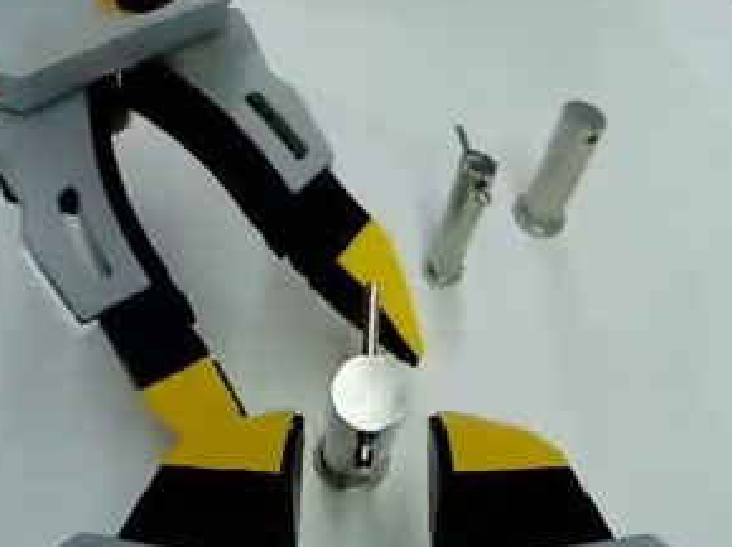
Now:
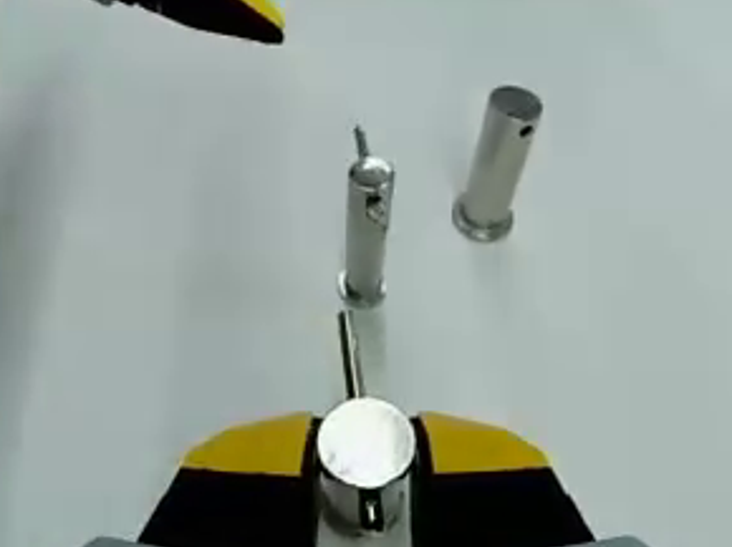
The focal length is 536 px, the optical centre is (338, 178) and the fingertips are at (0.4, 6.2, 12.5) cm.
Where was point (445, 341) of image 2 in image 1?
[499, 329]
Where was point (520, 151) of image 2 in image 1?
[583, 158]
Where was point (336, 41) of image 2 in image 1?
[376, 54]
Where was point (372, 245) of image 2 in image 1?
[465, 227]
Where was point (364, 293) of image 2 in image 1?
[444, 272]
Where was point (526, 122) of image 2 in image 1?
[593, 132]
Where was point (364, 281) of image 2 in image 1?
[448, 260]
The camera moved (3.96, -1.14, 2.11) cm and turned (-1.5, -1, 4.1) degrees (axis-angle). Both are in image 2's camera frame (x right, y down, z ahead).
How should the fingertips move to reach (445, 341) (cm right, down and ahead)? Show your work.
In image 1: (499, 329)
Lens distortion: too large to triangulate
Depth by eye ≈ 18.5 cm
Right of the camera ≈ 3.9 cm
Down from the camera ≈ 5.9 cm
Offset = (right, down, depth) - fingertips = (3.9, 5.9, 18.5) - (0.4, 6.2, 12.5) = (3.5, -0.3, 6.0) cm
Between the fingers? no
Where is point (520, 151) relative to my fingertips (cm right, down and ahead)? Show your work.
In image 1: (583, 158)
Lens distortion: too large to triangulate
Depth by eye ≈ 18.3 cm
Right of the camera ≈ 6.5 cm
Down from the camera ≈ -1.0 cm
Offset = (right, down, depth) - fingertips = (6.5, -1.0, 18.3) - (0.4, 6.2, 12.5) = (6.1, -7.2, 5.8) cm
Between the fingers? no
